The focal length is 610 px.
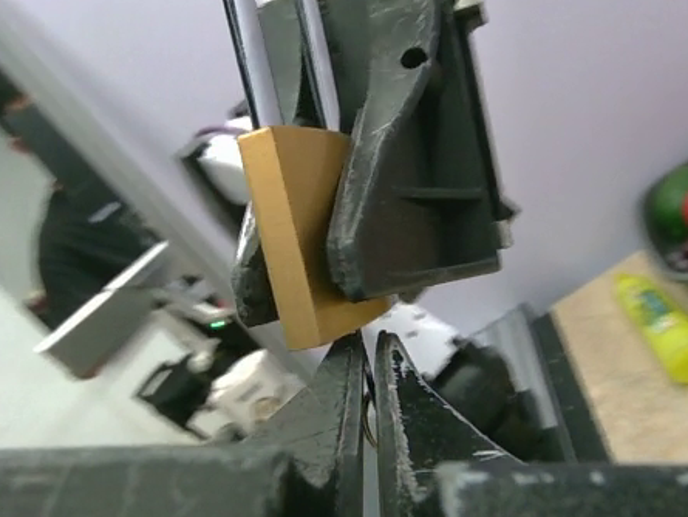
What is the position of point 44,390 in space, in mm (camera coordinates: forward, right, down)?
(2779, -1343, 595)

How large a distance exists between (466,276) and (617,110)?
0.646 metres

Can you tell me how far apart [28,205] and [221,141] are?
3.326 m

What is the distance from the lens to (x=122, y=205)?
114.3 centimetres

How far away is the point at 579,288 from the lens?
32.01 inches

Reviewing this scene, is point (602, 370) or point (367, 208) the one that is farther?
point (602, 370)

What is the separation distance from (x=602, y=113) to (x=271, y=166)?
0.705 meters

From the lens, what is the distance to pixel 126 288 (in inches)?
43.89

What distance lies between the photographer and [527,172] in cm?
76.4

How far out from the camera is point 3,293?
9.710 feet

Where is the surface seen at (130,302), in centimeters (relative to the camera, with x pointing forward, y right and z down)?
(115.0, -39.5, 8.2)

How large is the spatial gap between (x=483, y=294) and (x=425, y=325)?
323mm

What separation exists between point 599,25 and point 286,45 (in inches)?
24.62

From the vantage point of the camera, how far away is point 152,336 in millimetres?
3309

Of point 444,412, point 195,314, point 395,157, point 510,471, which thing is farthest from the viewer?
point 195,314

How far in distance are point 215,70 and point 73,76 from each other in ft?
0.588

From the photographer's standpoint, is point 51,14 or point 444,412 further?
point 51,14

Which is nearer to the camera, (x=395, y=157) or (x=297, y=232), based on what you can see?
(x=297, y=232)

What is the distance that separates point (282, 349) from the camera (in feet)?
2.822

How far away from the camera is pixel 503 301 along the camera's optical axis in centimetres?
83.8

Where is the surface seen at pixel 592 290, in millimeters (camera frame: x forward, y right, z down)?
(753, 316, 40)

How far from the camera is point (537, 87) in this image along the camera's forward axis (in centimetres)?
72.4

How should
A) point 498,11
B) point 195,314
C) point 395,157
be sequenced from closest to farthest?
1. point 395,157
2. point 498,11
3. point 195,314
